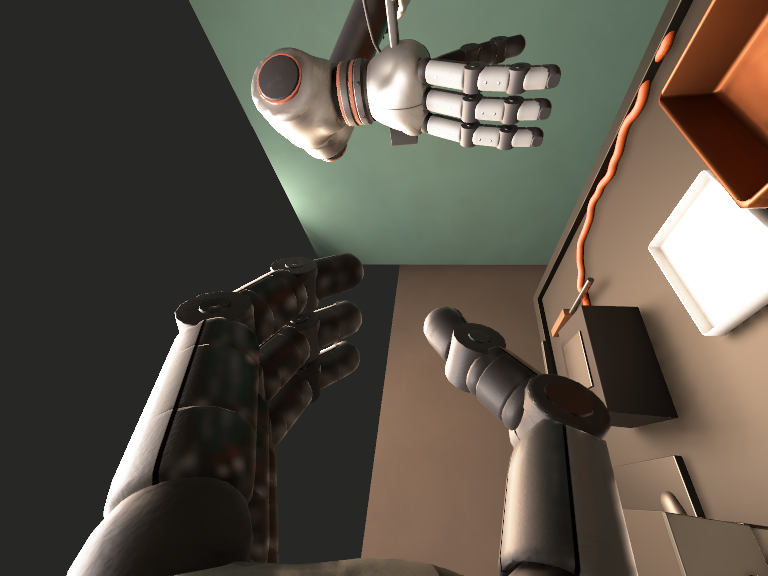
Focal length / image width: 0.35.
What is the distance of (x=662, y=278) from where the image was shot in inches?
21.81

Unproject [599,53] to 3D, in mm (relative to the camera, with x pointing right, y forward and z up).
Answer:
(1018, 1379, 1108)

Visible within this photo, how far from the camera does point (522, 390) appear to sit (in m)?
0.089

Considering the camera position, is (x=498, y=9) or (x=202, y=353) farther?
(x=498, y=9)

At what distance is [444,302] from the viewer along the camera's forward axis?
2610 millimetres

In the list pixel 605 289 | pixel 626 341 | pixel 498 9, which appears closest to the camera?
pixel 626 341

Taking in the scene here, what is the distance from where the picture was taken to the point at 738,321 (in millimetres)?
401

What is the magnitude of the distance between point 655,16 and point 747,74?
4.604 ft

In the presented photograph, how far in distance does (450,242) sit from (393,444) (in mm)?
1634

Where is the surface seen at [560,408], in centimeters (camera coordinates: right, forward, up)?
(4.8, 8.0, -3.3)

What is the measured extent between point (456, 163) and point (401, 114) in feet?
5.974

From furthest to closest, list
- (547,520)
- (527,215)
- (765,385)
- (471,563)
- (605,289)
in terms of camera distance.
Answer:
(527,215)
(471,563)
(605,289)
(765,385)
(547,520)

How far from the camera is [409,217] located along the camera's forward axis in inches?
92.40

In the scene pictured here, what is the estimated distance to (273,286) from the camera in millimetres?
89

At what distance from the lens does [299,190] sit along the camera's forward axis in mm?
2273

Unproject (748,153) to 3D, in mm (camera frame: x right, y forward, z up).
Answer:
(456, 365, 168)

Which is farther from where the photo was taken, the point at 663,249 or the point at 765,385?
the point at 663,249

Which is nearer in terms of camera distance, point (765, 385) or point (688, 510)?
point (765, 385)

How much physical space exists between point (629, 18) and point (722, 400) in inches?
66.19

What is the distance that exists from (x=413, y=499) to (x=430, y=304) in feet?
4.716

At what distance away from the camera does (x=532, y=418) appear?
0.083 meters

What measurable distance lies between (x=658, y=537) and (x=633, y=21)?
6.165 ft

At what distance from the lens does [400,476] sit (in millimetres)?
1897
